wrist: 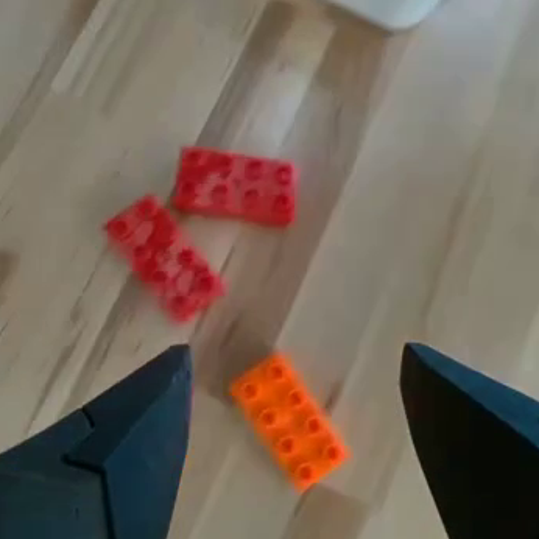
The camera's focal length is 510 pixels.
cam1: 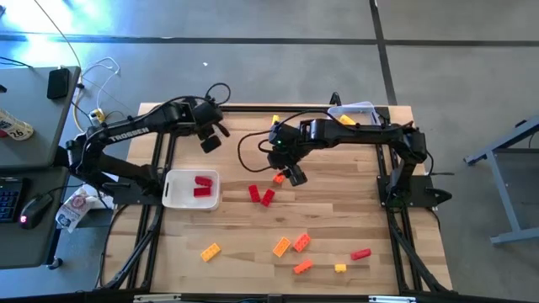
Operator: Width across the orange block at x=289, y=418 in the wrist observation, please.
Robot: 32mm
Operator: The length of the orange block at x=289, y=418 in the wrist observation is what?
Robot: 64mm
